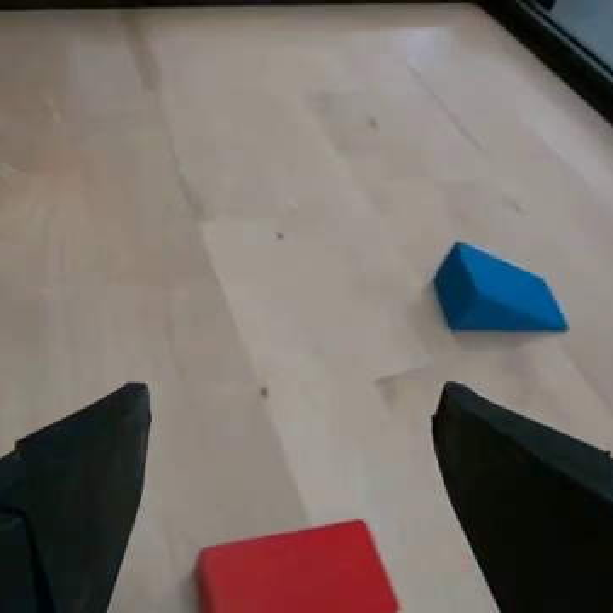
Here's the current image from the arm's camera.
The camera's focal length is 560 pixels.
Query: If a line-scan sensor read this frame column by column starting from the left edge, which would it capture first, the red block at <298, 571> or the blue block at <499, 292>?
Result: The red block.
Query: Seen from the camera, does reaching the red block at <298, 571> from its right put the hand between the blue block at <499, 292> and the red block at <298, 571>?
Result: Yes.
